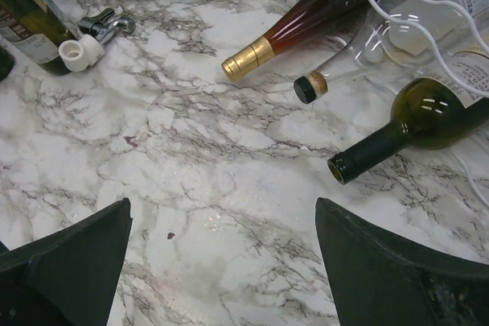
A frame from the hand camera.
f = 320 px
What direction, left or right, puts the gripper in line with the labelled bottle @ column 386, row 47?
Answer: right
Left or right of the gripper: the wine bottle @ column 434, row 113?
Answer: right
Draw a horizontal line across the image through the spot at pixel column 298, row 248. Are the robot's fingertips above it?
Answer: yes
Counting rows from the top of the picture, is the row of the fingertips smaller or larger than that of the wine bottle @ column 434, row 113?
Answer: larger
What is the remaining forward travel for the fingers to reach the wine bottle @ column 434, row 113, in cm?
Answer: 13.7 centimeters
